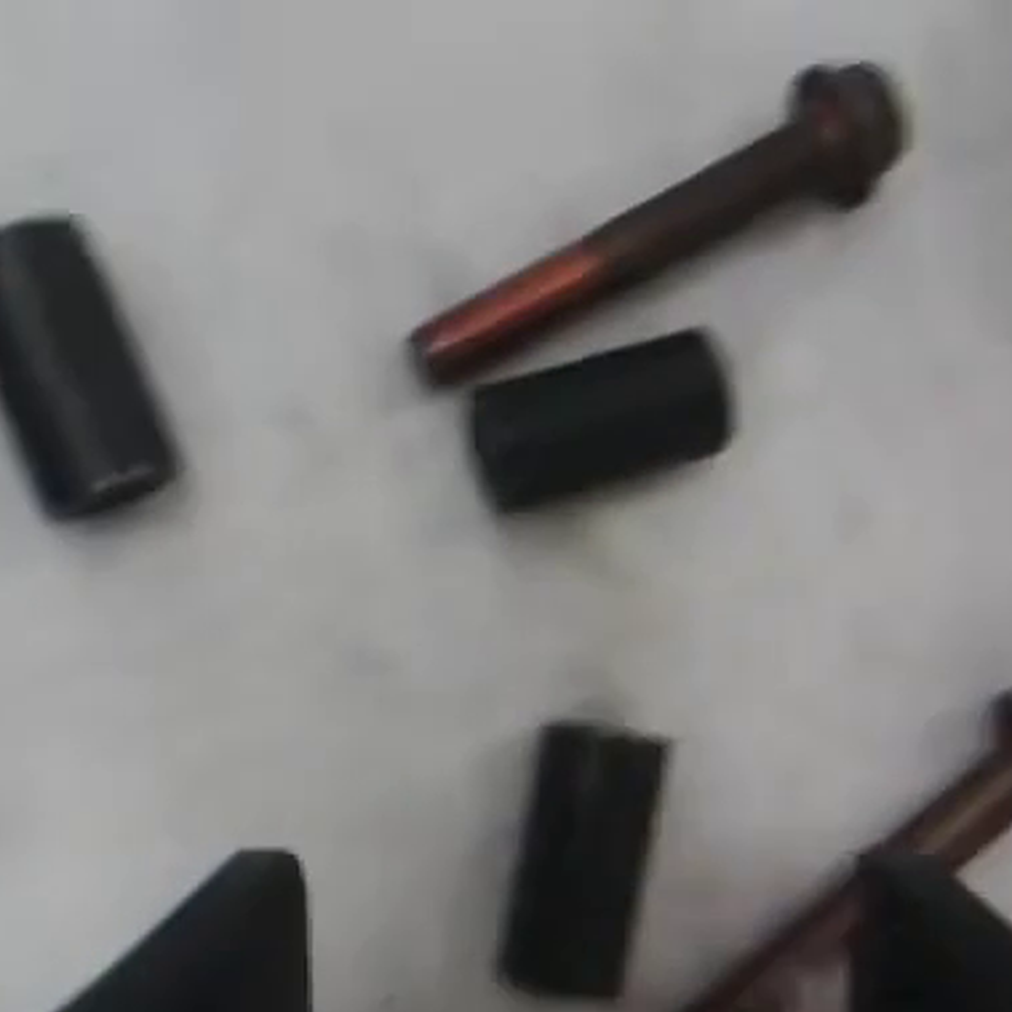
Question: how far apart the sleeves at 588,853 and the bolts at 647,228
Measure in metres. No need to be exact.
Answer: About 0.08 m

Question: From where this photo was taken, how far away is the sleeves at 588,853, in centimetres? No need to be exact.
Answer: About 17 cm

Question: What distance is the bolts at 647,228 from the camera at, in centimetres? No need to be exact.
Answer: About 18 cm

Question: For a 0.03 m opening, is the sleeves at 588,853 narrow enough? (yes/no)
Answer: Yes

